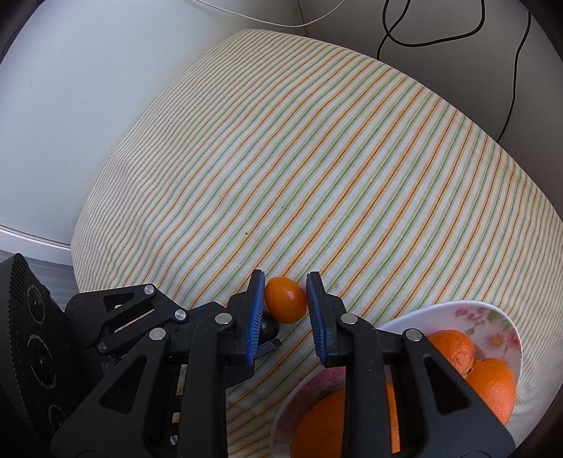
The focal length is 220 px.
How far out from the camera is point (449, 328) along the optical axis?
87mm

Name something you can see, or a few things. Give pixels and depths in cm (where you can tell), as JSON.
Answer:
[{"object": "striped cloth", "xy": [299, 159], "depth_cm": 13.5}, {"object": "floral plate", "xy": [507, 317]}, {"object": "small orange kumquat-like fruit", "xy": [286, 299], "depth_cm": 11.1}]

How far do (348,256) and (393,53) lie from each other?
284 millimetres

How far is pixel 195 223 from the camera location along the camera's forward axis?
142 millimetres

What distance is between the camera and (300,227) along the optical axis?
0.124 m

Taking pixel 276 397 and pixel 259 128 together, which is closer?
pixel 276 397

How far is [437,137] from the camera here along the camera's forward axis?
0.114 meters

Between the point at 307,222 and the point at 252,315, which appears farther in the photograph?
the point at 307,222

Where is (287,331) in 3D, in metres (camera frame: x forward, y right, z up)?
(0.114, 0.003, -0.063)

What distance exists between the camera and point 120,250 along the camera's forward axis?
0.509ft

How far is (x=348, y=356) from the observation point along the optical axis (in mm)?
64

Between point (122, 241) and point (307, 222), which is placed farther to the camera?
point (122, 241)

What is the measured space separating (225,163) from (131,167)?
0.402 feet

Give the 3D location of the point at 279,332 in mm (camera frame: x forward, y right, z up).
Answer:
(115, -2, -64)

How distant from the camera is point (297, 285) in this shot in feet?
0.380

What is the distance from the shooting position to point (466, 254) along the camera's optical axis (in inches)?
3.71

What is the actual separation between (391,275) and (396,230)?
0.082 feet

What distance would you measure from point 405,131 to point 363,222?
72 millimetres
